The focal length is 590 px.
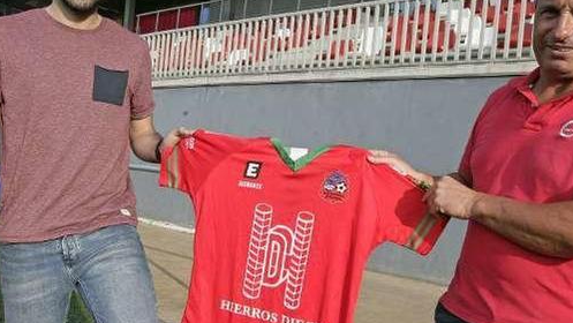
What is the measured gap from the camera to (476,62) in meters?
7.78

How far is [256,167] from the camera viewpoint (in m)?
2.62

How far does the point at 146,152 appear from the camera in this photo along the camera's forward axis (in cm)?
246

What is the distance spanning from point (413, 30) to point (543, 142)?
7.45 metres

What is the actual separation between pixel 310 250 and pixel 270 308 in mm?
288

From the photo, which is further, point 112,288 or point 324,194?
point 324,194

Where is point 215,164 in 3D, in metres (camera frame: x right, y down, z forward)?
(-0.32, 0.01, 2.67)

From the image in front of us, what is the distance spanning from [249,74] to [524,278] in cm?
988

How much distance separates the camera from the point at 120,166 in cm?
217

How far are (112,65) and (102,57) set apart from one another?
45mm

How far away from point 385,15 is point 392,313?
4955 mm

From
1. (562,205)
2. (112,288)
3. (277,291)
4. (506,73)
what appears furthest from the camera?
(506,73)

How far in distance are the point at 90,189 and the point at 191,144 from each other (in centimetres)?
72

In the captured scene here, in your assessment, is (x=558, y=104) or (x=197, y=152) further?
(x=197, y=152)

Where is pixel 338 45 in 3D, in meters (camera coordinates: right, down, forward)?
(0.85, -1.88, 9.61)

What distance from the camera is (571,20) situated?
1454 mm

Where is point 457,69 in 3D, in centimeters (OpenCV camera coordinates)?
(230, -123, 793)

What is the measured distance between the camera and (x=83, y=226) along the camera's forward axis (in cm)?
201

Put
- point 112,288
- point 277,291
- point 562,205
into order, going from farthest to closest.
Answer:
point 277,291
point 112,288
point 562,205

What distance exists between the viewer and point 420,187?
2.20 metres

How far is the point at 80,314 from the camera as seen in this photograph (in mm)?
5066

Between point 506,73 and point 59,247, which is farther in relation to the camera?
point 506,73

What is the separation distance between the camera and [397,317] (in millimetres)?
5933
